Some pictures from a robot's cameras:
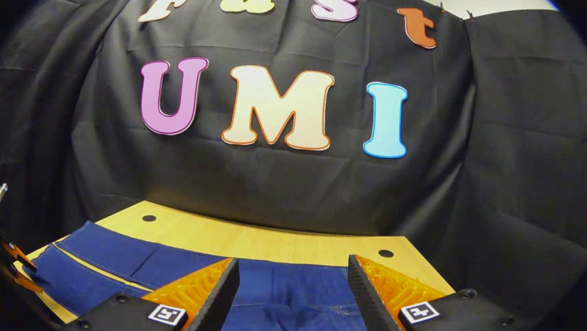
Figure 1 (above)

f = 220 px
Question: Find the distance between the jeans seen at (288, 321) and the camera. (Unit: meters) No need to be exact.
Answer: Approximately 0.30 m.

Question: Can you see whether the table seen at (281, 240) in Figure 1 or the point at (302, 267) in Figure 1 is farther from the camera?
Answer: The table seen at (281, 240) in Figure 1.

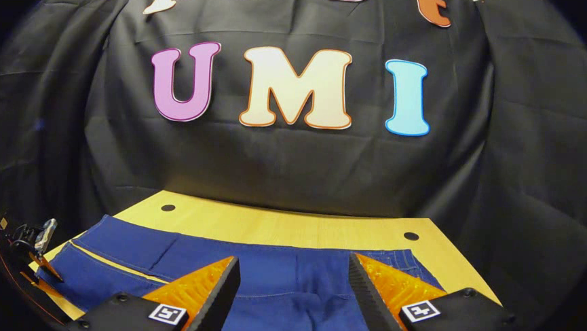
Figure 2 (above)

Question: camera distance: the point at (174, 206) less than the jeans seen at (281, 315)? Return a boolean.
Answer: False

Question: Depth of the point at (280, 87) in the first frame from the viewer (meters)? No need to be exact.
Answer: Approximately 0.67 m.

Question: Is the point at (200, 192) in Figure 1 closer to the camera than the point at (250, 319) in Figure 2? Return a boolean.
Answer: False

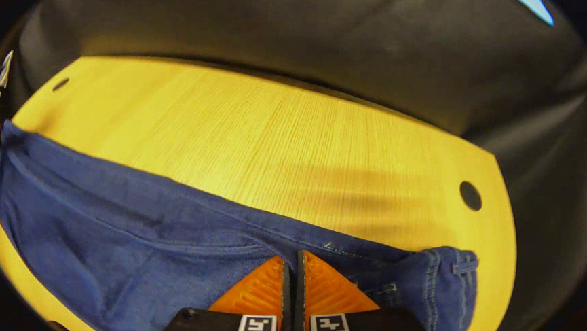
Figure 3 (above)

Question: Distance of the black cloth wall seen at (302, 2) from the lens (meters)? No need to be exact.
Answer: Approximately 0.19 m.

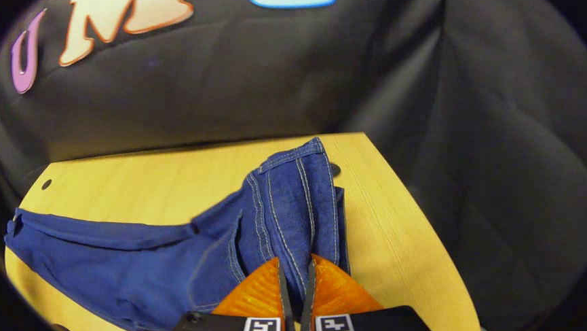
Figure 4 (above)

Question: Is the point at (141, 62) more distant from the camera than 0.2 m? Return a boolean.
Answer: True

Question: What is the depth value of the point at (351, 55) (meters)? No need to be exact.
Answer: Approximately 0.41 m.

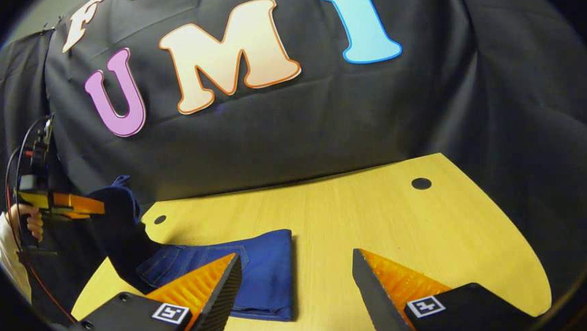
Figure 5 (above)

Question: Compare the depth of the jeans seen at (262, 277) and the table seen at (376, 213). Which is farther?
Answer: The table.

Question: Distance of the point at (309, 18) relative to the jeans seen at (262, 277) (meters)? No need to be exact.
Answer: Approximately 0.67 m.

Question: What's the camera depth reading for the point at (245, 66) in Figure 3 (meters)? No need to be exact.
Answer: Approximately 0.30 m.

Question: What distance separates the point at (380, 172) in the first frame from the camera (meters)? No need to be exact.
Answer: Approximately 0.71 m.

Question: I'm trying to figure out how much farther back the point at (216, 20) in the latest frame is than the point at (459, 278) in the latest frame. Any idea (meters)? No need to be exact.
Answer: Approximately 0.19 m.

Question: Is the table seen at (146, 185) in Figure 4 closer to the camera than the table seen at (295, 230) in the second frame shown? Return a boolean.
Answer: True

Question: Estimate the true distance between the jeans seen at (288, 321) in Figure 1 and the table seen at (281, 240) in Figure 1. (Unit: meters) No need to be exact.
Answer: Approximately 0.37 m.

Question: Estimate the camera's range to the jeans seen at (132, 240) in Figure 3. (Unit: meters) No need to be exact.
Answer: Approximately 0.12 m.

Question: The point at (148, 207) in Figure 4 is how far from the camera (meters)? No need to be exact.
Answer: Approximately 0.33 m.

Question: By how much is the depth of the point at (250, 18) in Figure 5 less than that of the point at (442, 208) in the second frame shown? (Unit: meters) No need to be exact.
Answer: 0.27 m.

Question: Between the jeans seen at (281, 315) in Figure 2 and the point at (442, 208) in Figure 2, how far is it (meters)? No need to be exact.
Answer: Approximately 0.75 m.

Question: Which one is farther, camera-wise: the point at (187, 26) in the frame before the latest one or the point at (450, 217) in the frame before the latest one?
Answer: The point at (450, 217) in the frame before the latest one.

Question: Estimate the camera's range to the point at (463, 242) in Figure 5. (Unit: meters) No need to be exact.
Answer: Approximately 0.30 m.

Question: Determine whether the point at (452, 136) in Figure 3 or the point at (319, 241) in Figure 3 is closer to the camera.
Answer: The point at (319, 241) in Figure 3.

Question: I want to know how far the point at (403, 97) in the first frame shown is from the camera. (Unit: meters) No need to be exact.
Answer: Approximately 0.69 m.

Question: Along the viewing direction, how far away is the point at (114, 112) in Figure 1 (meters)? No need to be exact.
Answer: Approximately 0.62 m.

